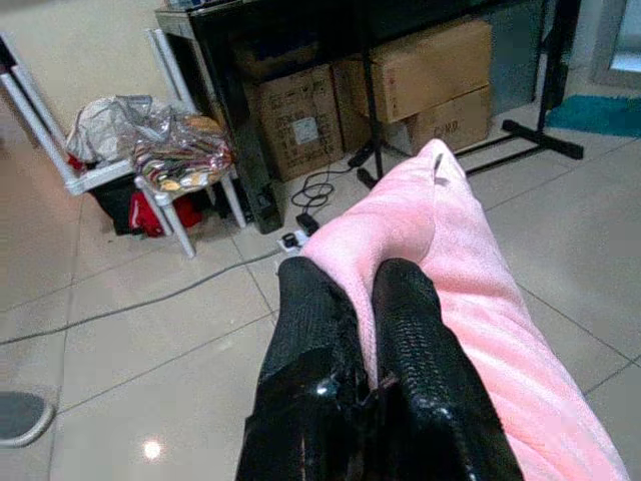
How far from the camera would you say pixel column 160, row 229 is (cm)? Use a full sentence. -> The camera is separated from pixel column 160, row 229 by 149.8 cm.
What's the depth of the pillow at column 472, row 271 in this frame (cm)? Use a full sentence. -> In this image, the depth of the pillow at column 472, row 271 is roughly 13.0 cm.
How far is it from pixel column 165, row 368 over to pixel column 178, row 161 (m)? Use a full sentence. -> A straight line from pixel column 165, row 368 to pixel column 178, row 161 would be 0.581 m long.
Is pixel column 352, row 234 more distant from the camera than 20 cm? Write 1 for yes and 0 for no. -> 0
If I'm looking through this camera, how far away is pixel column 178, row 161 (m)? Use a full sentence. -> Pixel column 178, row 161 has a depth from the camera of 1.206 m.
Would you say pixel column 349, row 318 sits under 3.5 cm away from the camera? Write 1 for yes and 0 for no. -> 0
